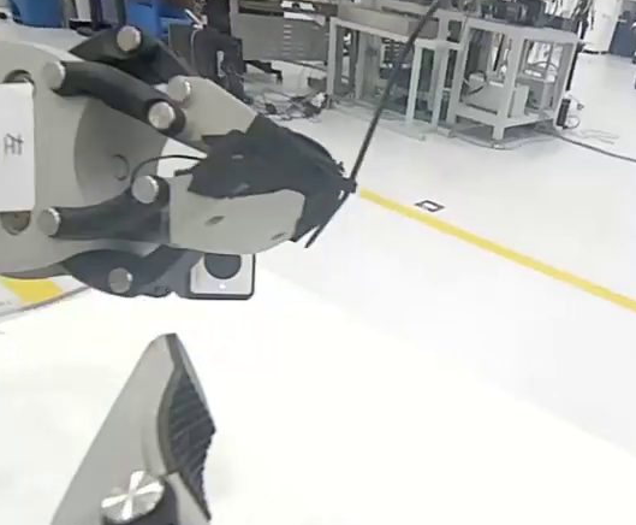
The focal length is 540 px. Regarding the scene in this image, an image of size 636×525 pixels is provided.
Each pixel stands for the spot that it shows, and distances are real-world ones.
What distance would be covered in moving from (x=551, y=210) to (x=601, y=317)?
3.511 feet

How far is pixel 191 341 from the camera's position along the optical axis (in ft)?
1.760

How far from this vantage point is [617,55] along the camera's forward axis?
581.0 centimetres

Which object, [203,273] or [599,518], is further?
[599,518]

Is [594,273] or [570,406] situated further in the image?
[594,273]

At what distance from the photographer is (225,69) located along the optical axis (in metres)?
3.900

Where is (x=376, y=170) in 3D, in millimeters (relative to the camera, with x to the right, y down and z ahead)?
(370, -508, 3068)

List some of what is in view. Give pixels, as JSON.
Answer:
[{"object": "zip tie", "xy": [374, 125]}]

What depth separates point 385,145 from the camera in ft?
11.473

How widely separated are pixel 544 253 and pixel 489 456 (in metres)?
2.104

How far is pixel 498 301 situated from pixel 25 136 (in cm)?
190.6

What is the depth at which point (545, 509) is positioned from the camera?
36.2cm

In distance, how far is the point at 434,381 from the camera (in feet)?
1.641

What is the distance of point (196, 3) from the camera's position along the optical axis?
15.225 ft

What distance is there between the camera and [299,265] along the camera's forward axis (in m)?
2.076

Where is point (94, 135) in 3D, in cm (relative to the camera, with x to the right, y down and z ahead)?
(-6.5, -3.8, 19.1)

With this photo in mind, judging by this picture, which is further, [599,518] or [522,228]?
[522,228]

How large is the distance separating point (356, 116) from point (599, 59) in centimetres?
367.8
